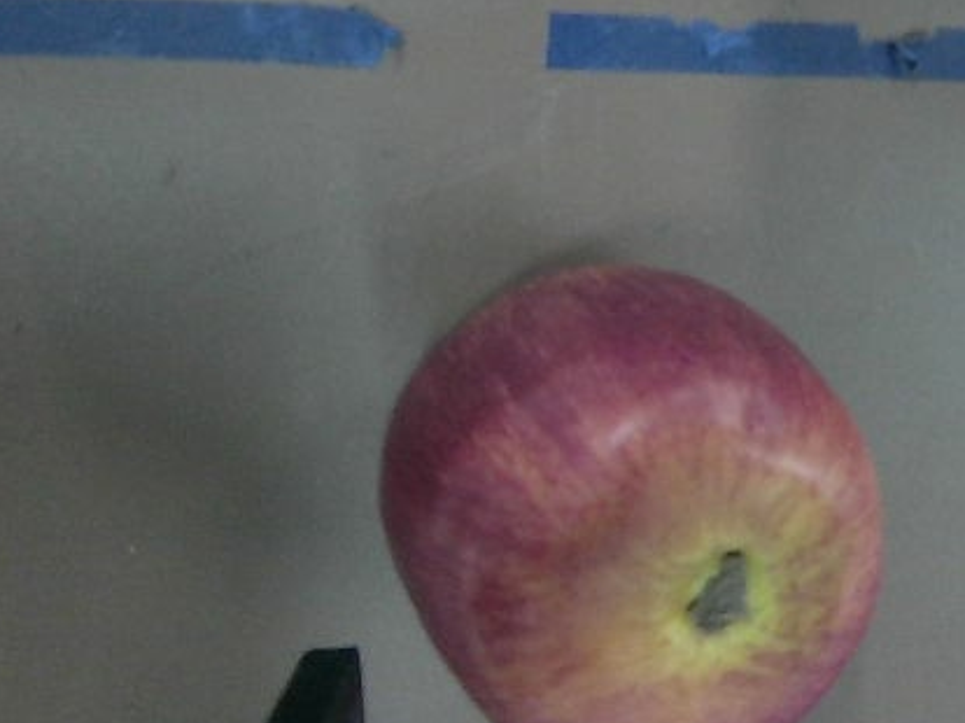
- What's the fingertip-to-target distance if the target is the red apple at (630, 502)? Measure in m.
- 0.032 m
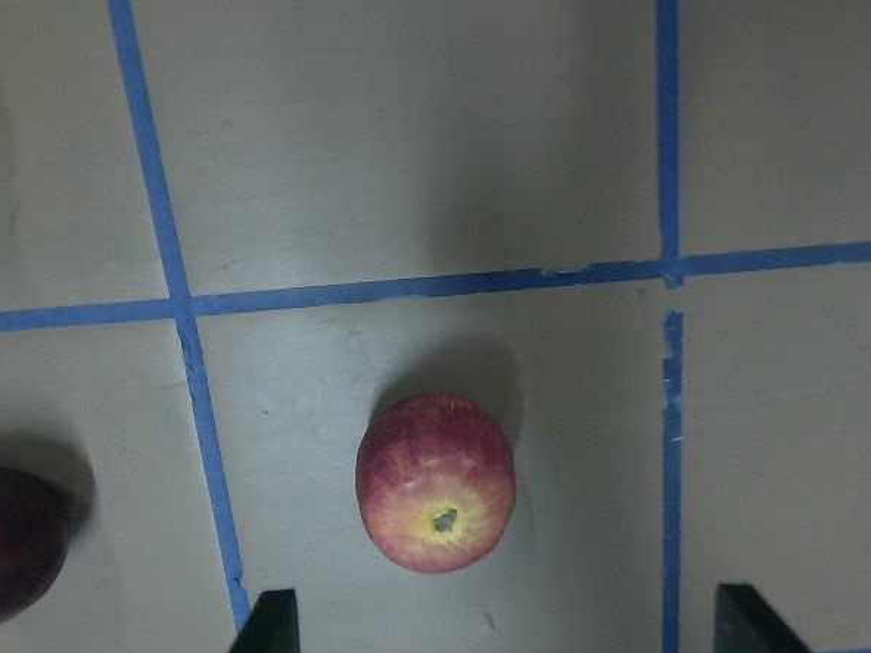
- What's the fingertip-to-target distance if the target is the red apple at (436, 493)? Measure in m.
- 0.131 m
